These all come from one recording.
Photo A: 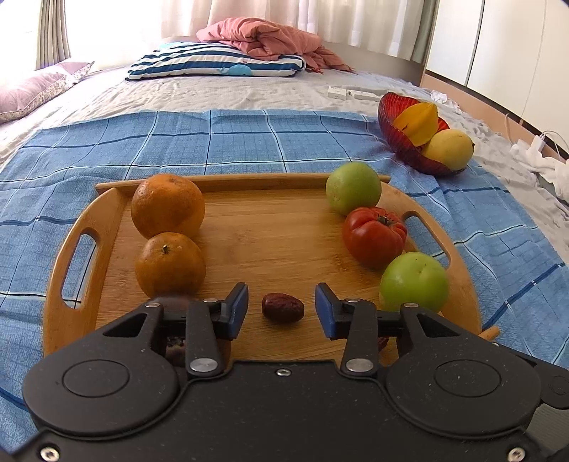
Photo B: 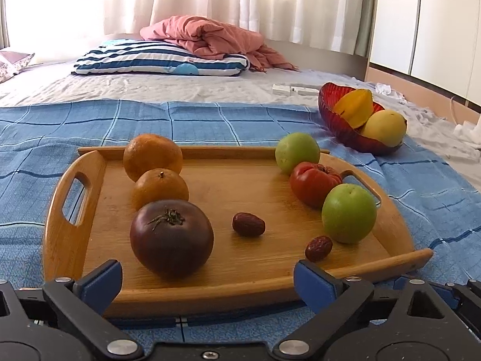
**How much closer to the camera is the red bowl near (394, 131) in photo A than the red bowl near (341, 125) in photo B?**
0.104 meters

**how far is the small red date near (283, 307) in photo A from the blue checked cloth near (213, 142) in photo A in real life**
Roughly 0.298 meters

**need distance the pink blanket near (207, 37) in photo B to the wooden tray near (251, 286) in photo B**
Roughly 1.051 meters

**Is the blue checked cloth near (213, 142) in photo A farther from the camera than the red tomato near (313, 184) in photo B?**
Yes

